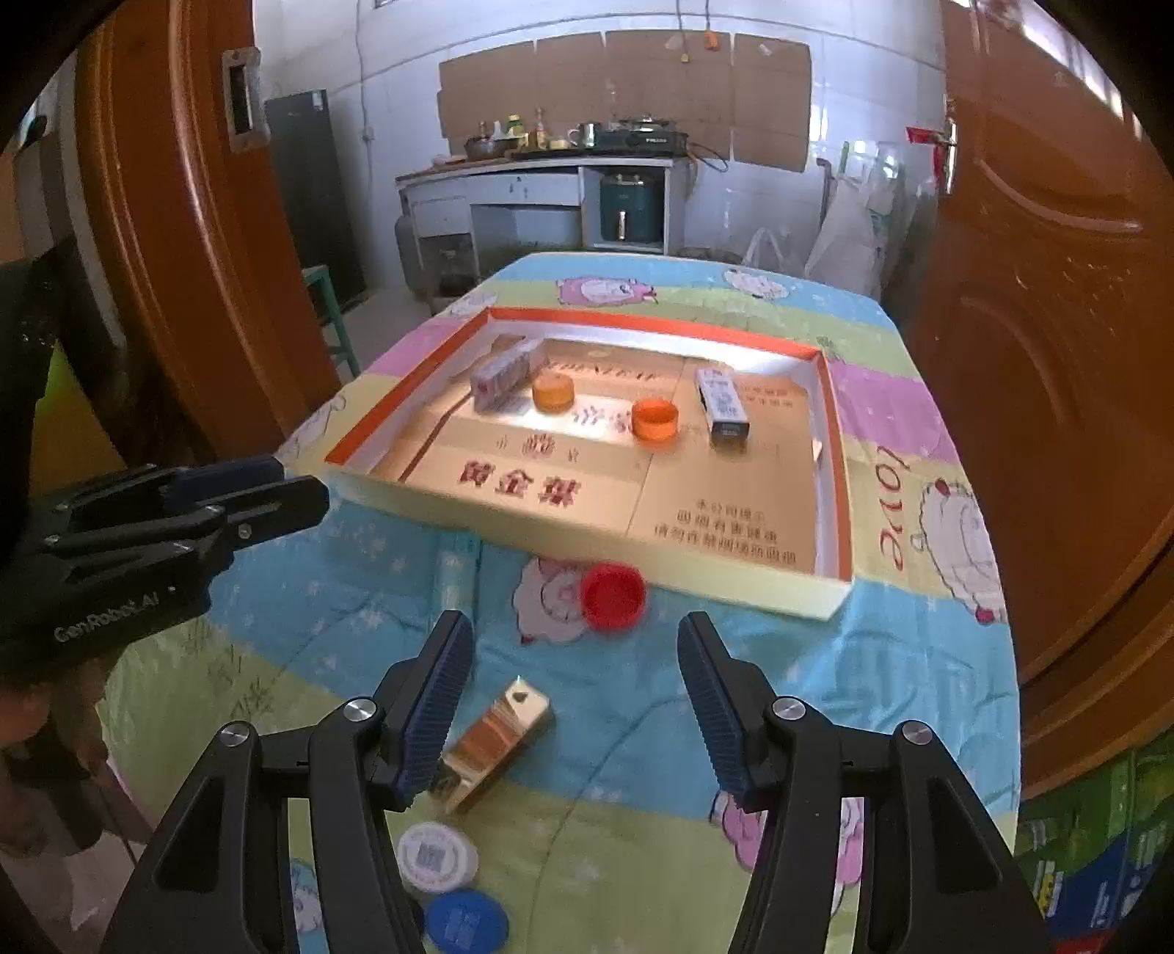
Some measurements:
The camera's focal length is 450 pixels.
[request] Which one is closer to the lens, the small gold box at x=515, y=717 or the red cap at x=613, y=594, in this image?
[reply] small gold box
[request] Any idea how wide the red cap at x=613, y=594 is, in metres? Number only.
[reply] 0.030
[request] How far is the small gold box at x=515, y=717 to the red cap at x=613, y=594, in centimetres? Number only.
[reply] 7.3
